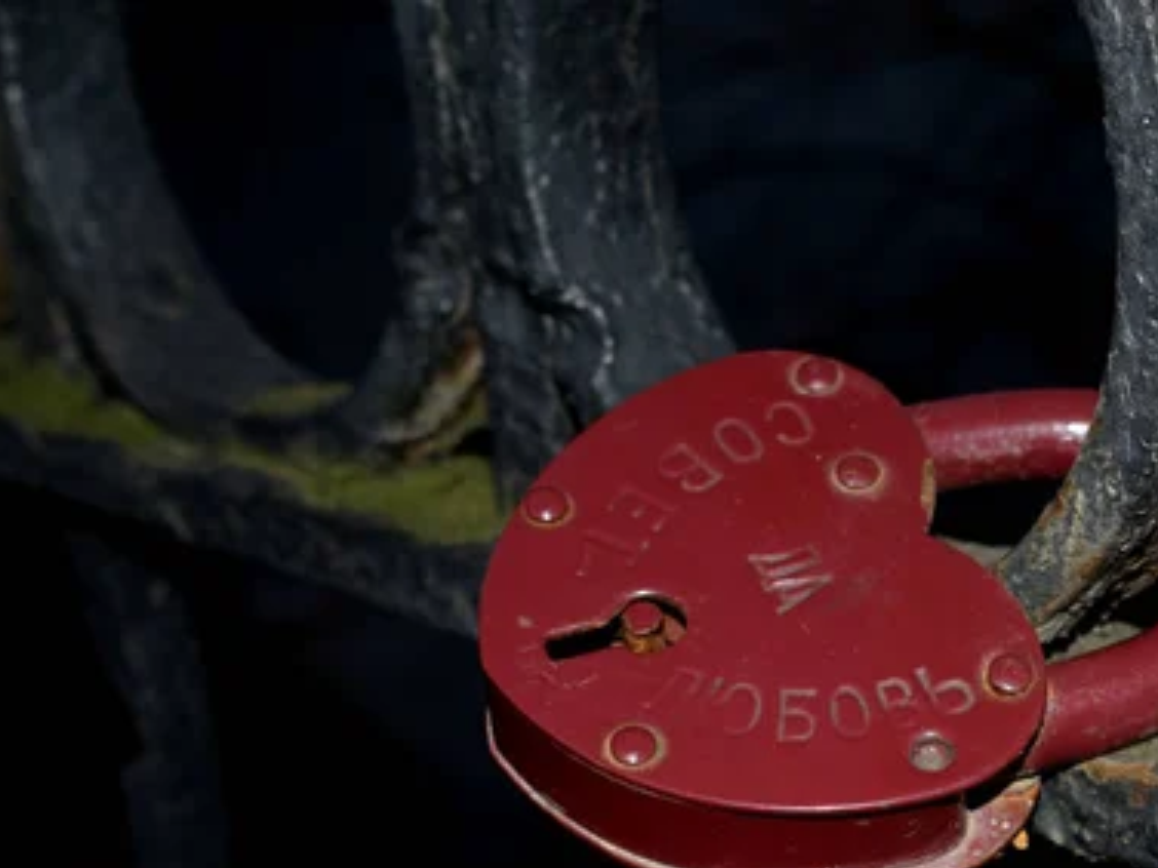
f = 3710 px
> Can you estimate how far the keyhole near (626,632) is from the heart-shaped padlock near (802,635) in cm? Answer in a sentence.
The heart-shaped padlock near (802,635) and the keyhole near (626,632) are 2.4 cm apart.
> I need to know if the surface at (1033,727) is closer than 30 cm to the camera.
No.
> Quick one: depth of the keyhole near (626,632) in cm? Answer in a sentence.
From where the picture was taken, the keyhole near (626,632) is about 48.7 cm away.
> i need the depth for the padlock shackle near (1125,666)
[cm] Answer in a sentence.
Along the camera's viewing axis, the padlock shackle near (1125,666) is 48.7 cm out.
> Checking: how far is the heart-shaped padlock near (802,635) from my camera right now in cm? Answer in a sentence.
The depth at the heart-shaped padlock near (802,635) is 48.2 cm.
